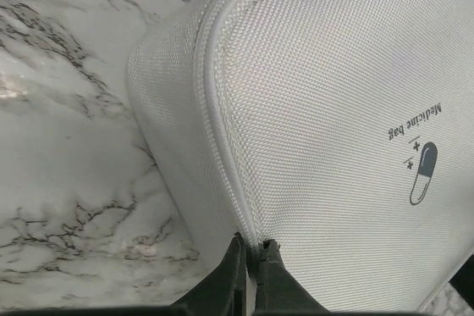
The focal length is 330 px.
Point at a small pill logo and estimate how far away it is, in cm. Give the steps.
Location: (429, 152)
Opposite edges: (416, 204), (432, 143)
Size in pixels = sqrt((432 - 416)^2 + (204 - 143)^2) = 63 px
Actual size: about 3.8 cm
Distance = focal length * actual size / size in pixels = 330 * 3.8 / 63 = 19.9 cm
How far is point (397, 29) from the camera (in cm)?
16.0
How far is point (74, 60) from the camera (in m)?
0.159
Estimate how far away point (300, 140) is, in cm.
13.9
